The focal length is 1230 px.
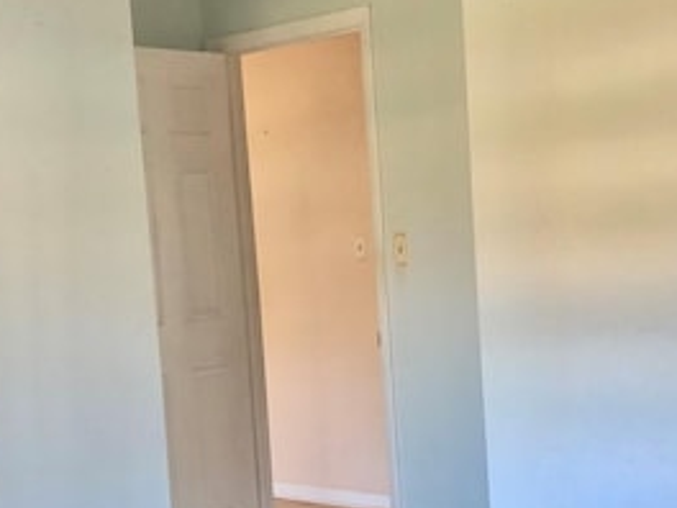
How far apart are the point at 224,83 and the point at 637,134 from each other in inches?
89.4

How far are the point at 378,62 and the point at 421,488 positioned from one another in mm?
1556

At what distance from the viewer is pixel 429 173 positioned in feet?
14.4

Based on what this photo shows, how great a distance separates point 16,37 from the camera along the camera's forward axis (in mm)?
3752

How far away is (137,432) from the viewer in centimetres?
399

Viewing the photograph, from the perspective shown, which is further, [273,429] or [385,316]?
[273,429]

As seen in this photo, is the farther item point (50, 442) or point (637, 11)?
point (50, 442)

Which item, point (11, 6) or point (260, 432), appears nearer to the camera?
point (11, 6)

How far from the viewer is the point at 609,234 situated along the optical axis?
3.20 meters

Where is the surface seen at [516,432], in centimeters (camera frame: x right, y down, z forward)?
(50, 50, 343)

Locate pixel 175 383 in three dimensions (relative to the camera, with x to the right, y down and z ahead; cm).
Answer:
(-64, 51, 481)

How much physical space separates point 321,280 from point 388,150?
187 cm

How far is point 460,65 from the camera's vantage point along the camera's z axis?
168 inches

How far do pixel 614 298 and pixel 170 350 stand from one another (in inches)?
83.6

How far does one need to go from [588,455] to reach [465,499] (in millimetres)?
1135

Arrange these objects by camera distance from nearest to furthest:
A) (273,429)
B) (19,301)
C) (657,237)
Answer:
1. (657,237)
2. (19,301)
3. (273,429)

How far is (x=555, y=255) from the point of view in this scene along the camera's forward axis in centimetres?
332

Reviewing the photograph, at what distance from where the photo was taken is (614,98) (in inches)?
125

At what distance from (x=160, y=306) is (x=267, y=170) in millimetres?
1845

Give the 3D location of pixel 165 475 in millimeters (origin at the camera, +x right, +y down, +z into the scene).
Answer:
(-578, 743, 4087)

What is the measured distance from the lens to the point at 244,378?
5057mm

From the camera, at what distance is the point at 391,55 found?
4462 mm

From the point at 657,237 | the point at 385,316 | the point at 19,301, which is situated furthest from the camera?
the point at 385,316
